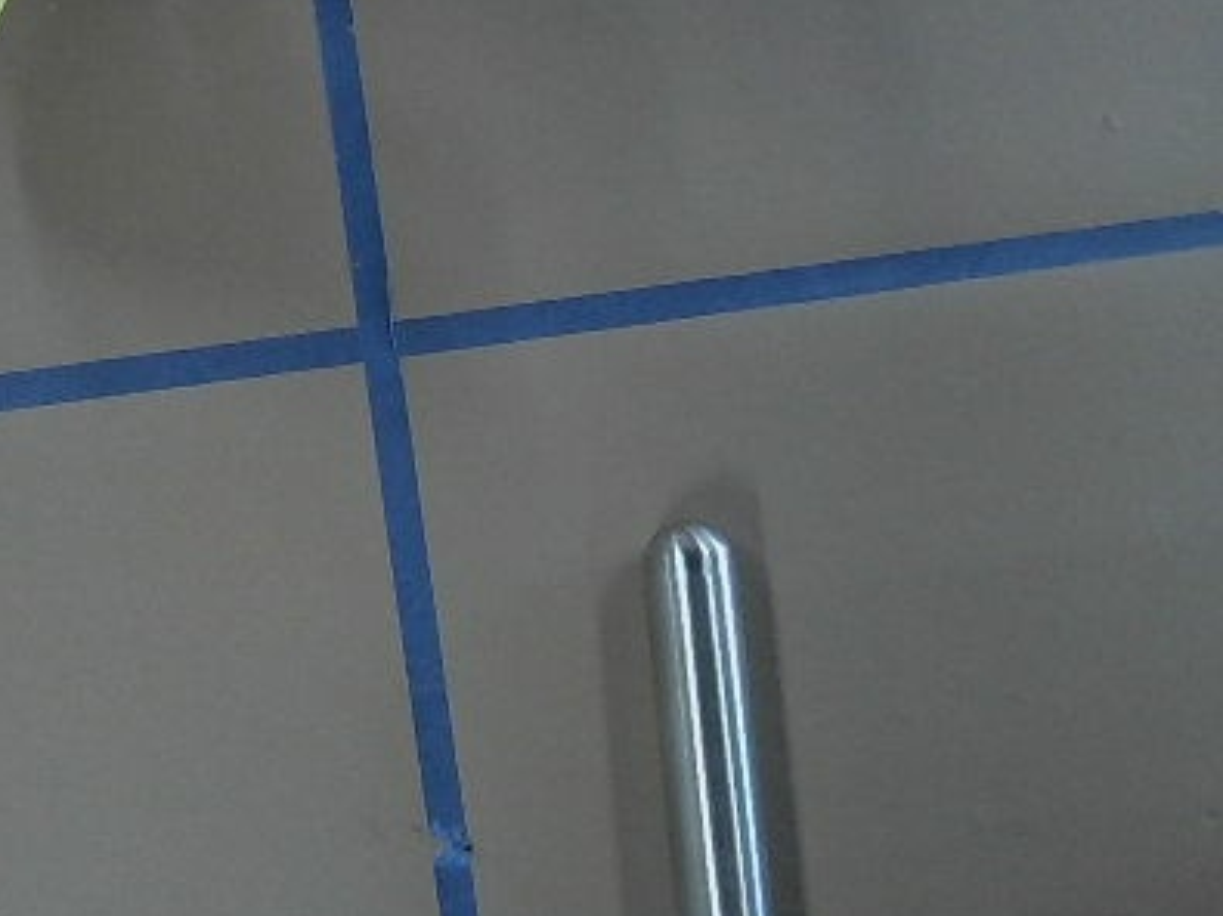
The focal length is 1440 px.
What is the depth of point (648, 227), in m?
0.39
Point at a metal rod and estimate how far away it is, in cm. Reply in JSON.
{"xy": [692, 570], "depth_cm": 37.1}
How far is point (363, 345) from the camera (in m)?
0.38
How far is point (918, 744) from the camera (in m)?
0.39
